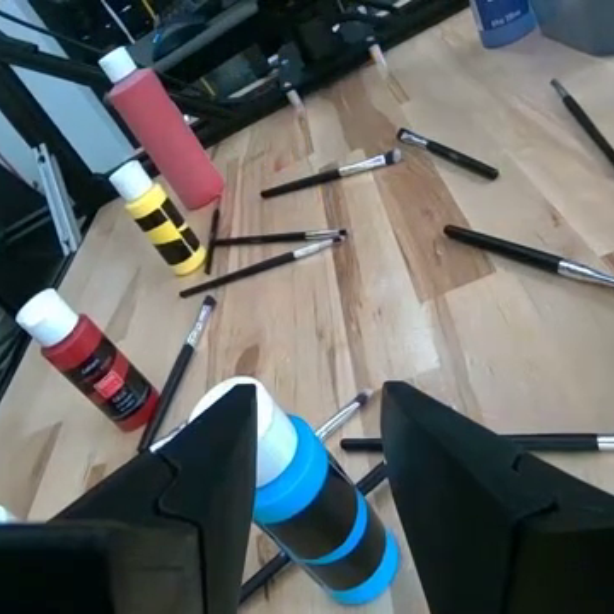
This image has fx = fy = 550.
Hey, is the blue paint bottle at (316, 514) within 0.048 m of your fingertips right now?
no
